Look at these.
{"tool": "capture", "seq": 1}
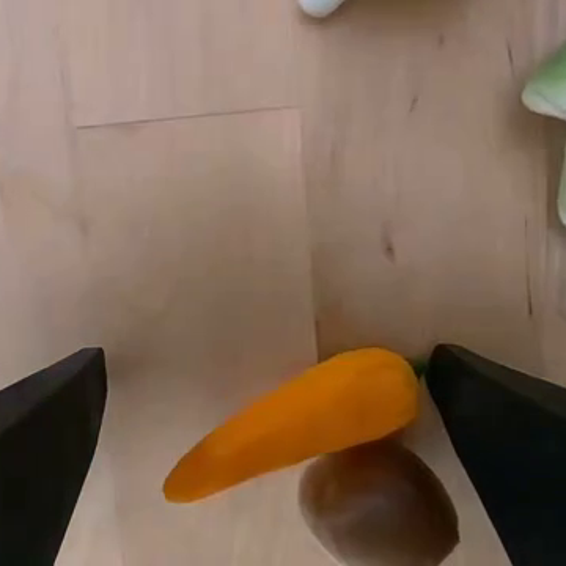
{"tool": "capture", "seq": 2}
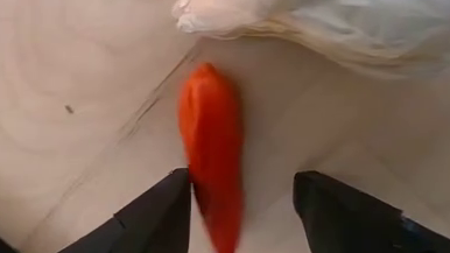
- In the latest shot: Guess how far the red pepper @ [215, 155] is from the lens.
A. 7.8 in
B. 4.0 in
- B. 4.0 in
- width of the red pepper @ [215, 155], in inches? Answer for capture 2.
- 0.6 in
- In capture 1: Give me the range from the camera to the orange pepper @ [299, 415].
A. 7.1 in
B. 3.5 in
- B. 3.5 in
